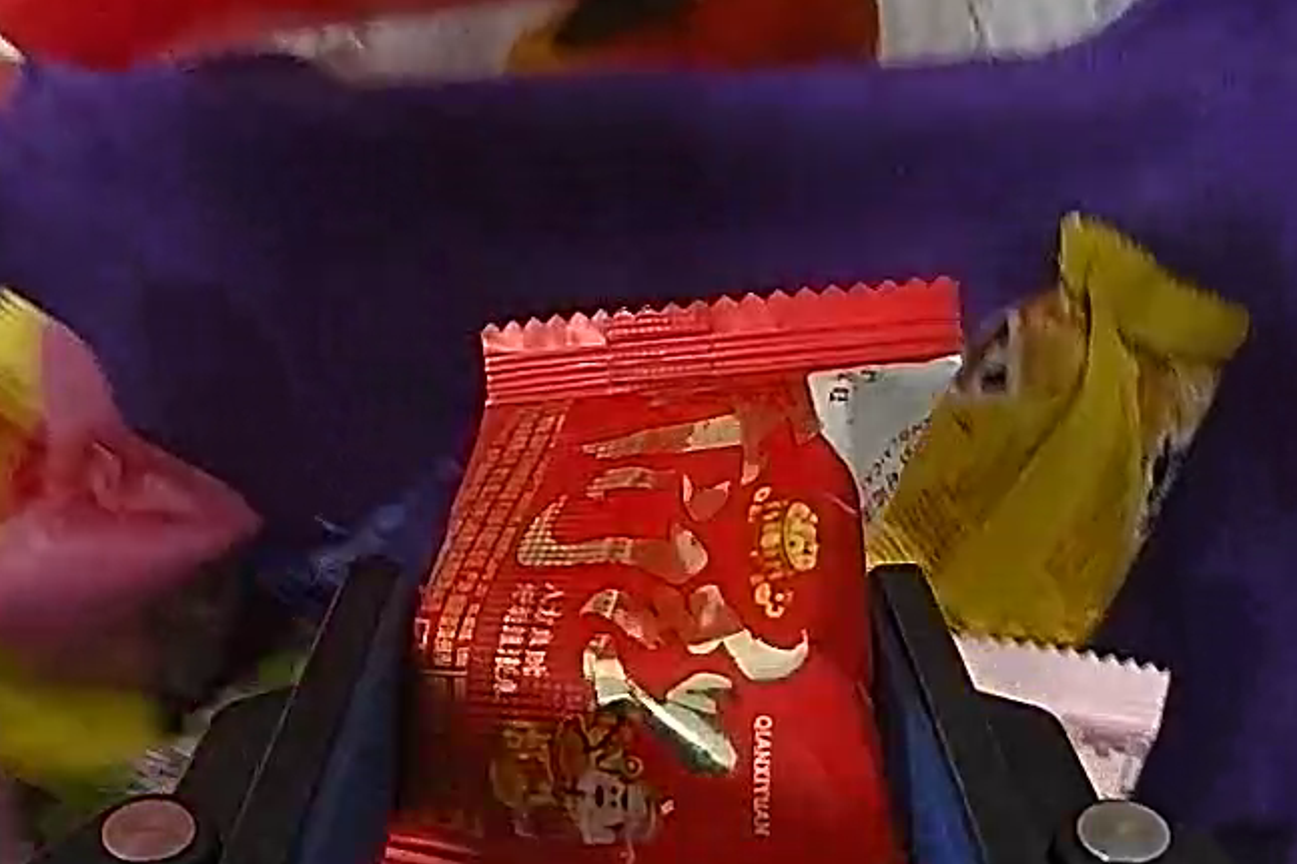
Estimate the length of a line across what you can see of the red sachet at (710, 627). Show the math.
Actual size: about 3.9 cm
Edges: (424, 604), (868, 640)
Size in pixels = sqrt((868 - 424)^2 + (640 - 604)^2) = 445 px
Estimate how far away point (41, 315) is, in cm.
22.8
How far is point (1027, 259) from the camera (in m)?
0.20
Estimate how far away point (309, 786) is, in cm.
8.0
